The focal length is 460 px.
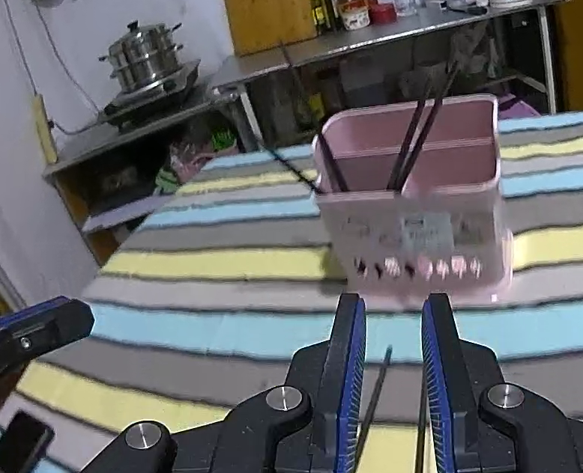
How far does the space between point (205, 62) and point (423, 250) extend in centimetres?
158.9

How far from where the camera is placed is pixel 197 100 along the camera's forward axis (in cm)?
136.3

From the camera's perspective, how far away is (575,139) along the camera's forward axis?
1.642ft

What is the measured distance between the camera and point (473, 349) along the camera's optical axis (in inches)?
3.71

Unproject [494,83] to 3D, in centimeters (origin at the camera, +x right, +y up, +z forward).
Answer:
(75.0, 57.5, 153.9)

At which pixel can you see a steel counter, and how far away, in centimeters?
(393, 36), 123.6 centimeters

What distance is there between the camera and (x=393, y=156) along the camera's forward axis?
355mm

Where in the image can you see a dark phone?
(11, 470)

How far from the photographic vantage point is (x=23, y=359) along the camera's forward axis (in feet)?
0.585

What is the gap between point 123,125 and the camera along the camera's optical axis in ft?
4.661

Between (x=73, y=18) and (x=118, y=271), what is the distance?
59.26 inches

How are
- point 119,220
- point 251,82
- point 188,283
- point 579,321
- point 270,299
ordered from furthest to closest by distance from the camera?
point 119,220, point 251,82, point 188,283, point 270,299, point 579,321

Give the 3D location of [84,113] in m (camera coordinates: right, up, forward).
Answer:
(-0.874, 0.472, 1.720)

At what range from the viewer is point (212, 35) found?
5.439 feet

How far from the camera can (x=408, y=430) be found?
281 mm

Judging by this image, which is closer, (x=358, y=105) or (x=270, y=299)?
(x=270, y=299)

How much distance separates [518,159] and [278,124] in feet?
4.145

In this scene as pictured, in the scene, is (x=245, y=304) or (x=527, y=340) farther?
(x=245, y=304)

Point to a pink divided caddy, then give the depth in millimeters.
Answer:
(416, 200), 318 millimeters

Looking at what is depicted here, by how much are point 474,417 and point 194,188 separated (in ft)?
2.334
